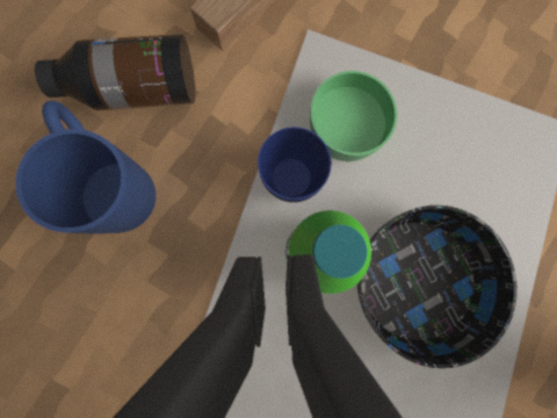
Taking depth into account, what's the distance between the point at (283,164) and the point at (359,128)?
approximately 0.079 m
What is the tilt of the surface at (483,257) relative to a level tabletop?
approximately 77°
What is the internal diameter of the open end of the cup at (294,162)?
approximately 0.055 m
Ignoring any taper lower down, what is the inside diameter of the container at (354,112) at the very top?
approximately 0.072 m
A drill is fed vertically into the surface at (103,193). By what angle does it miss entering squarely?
approximately 0°
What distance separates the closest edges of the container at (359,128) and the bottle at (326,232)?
approximately 0.058 m
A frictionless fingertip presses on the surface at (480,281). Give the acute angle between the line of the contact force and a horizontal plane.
approximately 18°
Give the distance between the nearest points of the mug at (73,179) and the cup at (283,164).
approximately 0.092 m
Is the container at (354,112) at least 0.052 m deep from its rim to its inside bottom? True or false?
false
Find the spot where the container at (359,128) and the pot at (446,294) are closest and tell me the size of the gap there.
approximately 0.058 m
